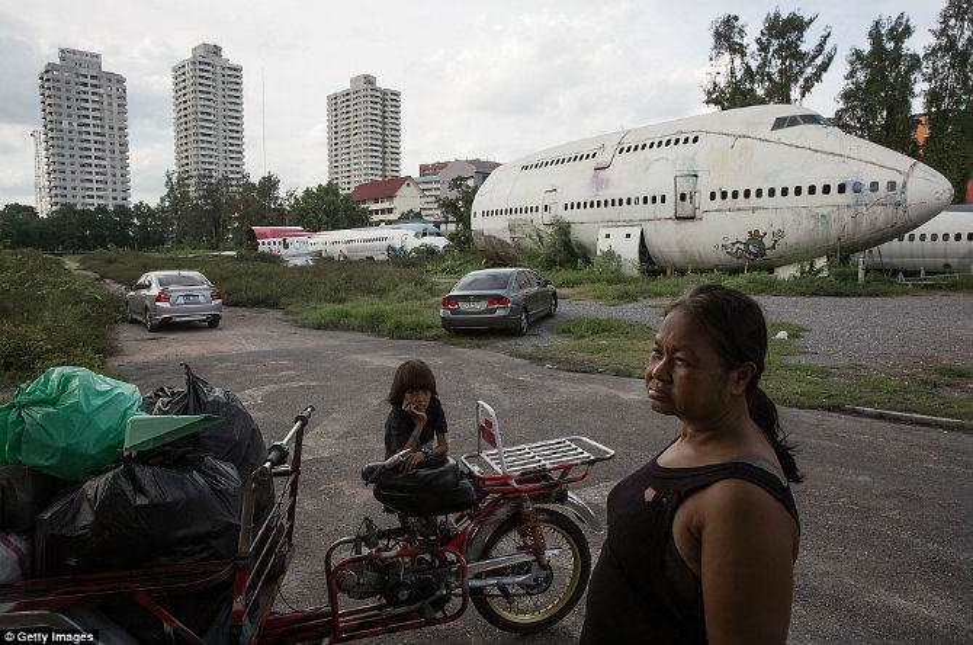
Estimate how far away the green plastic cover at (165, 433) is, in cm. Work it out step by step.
Opposite edges: (123, 441), (219, 417)
True span: about 38.0 cm
Apparent span = sqrt((219 - 123)^2 + (441 - 417)^2) = 99 px
Focal length: about 650 px
Distance from the camera = focal length * true span / apparent span = 650 * 38.0 / 99 = 249.5 cm
